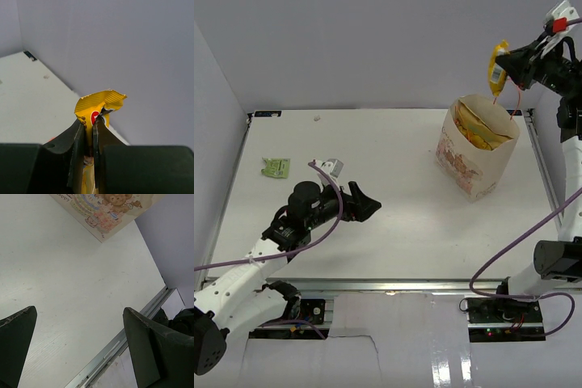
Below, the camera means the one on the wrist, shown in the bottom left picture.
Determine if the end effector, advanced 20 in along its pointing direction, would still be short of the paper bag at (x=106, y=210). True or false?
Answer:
false
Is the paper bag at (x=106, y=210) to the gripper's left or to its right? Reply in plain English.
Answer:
The lateral correction needed for the paper bag at (x=106, y=210) is to the right.
